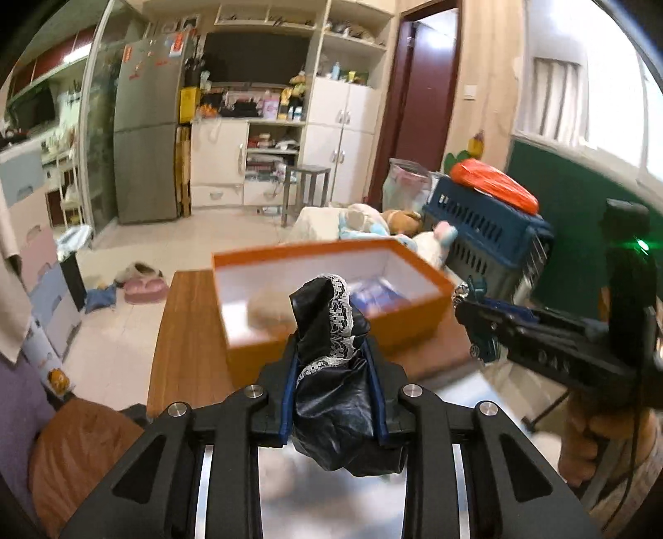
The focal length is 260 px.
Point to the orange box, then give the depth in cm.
(407,323), 24.1cm
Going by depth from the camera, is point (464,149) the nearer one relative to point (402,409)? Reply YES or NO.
NO
